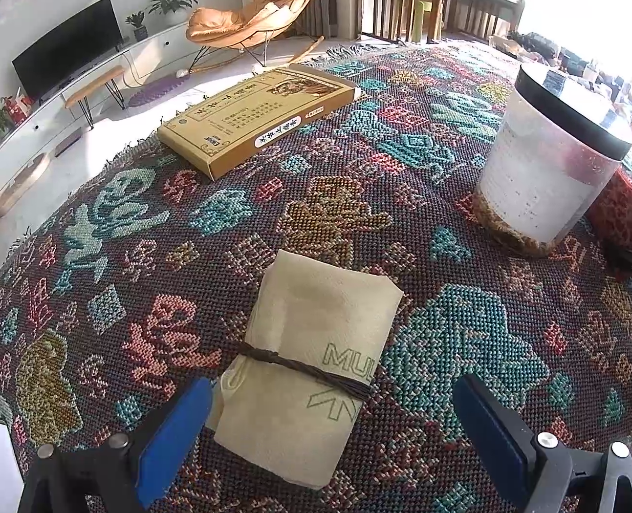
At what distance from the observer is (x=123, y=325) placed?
0.577ft

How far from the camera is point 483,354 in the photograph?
0.150 meters

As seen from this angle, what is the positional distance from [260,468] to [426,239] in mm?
176

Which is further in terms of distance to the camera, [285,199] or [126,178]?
[126,178]

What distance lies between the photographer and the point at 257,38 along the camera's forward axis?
1.371m

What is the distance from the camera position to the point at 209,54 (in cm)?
169.8

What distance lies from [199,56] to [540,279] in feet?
7.933

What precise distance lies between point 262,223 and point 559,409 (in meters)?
0.239

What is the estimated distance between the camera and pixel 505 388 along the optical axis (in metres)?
0.137

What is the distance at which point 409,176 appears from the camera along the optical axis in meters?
0.233

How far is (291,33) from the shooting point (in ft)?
6.690

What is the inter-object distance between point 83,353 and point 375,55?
539 mm

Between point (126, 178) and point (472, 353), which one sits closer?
point (472, 353)

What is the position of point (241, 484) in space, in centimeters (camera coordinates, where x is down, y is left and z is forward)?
(11.7, 4.1, 12.0)

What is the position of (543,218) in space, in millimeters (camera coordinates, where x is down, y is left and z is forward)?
(-30, -149, 157)

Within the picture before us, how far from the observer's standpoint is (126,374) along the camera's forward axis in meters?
0.156

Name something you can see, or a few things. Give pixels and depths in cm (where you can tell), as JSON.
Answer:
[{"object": "flat yellow box", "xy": [253, 117], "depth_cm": 26.5}, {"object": "clear plastic jar", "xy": [547, 161]}]
